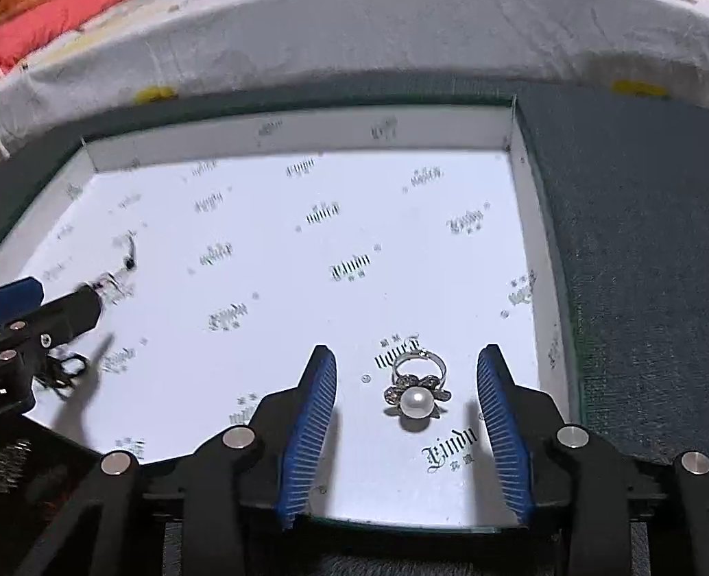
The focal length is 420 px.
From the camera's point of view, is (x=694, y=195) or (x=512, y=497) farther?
(x=694, y=195)

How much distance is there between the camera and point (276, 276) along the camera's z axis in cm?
19.2

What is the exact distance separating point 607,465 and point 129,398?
0.573 feet

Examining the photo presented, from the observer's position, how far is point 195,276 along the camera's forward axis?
0.201 m

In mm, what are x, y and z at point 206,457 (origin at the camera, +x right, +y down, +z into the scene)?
(-30, 34, 76)

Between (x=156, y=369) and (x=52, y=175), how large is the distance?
0.206m

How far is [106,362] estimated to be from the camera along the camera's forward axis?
175 mm

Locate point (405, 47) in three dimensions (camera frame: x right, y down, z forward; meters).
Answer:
(0.045, -0.236, 0.366)

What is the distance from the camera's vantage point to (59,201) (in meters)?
0.265

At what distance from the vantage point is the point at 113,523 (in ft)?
0.188

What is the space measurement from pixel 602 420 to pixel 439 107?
7.07 inches

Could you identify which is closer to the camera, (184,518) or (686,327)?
(184,518)

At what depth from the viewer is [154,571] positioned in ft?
0.203

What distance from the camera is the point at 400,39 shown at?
1.190ft

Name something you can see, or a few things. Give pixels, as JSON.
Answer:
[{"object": "pearl ring", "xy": [416, 396]}]

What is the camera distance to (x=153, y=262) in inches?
8.42

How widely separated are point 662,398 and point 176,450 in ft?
0.608

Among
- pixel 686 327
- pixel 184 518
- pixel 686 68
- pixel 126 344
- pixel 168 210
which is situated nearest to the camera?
pixel 184 518
